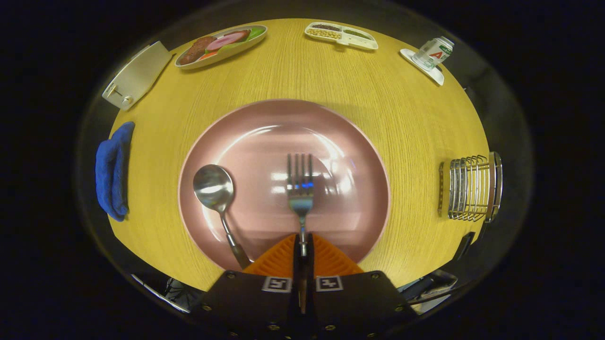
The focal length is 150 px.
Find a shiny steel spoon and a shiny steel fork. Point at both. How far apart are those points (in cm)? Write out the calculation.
Shiny steel spoon: at (213, 183), depth ≈ 12.8 cm
Shiny steel fork: at (299, 187), depth ≈ 14.1 cm
Offset across the image ≈ 8.4 cm
Depth offset = 14.1 - 12.8 = 1.3 cm
Total distance = sqrt(offset across the image^2 + depth offset^2) = sqrt(8.4^2 + 1.3^2) = 8.5 cm
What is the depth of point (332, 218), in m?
0.143
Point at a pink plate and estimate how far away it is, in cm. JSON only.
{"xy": [276, 128], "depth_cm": 14.5}
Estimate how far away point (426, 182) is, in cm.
16.7
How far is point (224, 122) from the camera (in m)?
0.125
